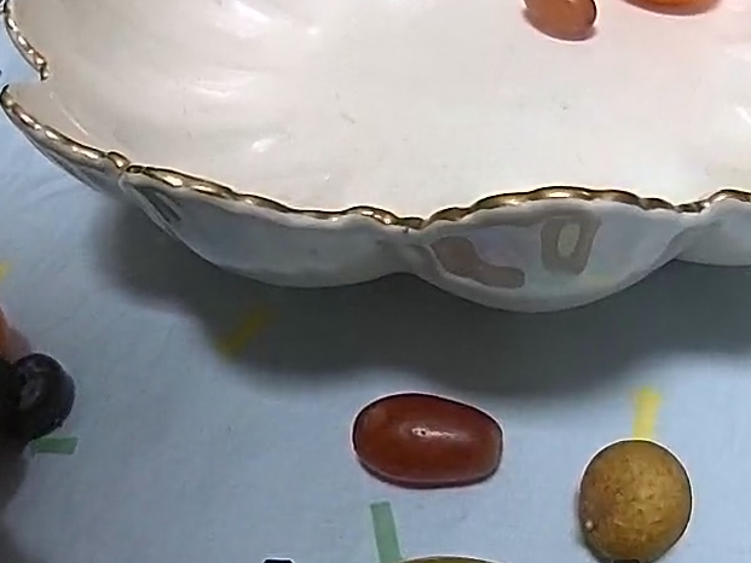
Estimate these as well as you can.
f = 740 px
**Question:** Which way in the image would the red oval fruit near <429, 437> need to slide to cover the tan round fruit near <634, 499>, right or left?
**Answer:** Right.

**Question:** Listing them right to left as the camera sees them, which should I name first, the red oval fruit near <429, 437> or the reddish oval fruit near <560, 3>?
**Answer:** The reddish oval fruit.

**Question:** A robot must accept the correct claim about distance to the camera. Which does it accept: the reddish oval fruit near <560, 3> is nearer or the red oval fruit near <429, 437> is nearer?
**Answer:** The red oval fruit is nearer.

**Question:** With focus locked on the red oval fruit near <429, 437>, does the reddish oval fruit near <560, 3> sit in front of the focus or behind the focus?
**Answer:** Behind the focus.

